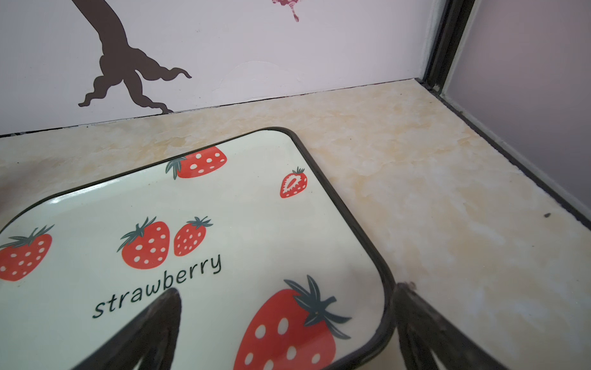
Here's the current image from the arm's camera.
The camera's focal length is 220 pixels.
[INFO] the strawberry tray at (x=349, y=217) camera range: 20 centimetres
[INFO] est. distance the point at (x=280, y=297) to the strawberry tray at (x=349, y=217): 9 centimetres
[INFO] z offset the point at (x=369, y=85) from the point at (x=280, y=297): 23 centimetres
